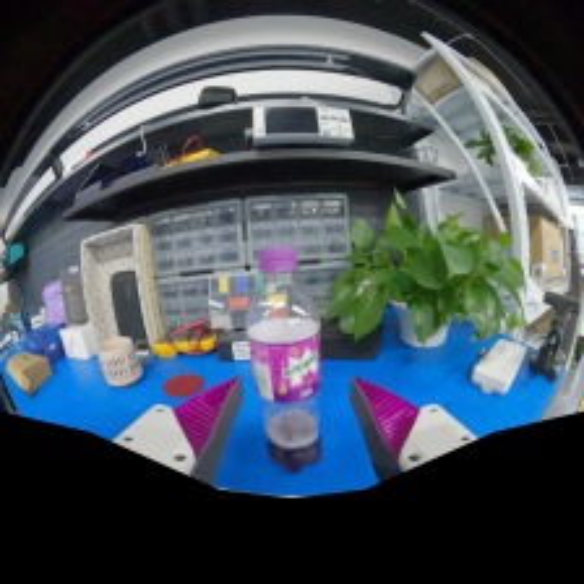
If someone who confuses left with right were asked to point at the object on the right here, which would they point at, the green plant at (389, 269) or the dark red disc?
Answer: the dark red disc
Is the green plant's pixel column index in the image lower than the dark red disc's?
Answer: no
